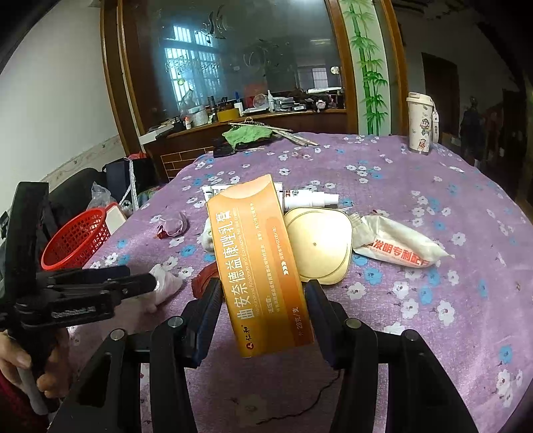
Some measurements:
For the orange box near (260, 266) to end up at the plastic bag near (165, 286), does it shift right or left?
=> Left
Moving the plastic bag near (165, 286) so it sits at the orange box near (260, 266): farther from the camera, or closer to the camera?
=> Closer
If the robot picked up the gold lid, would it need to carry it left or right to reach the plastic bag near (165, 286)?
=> Left
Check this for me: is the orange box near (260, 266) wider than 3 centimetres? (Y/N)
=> Y
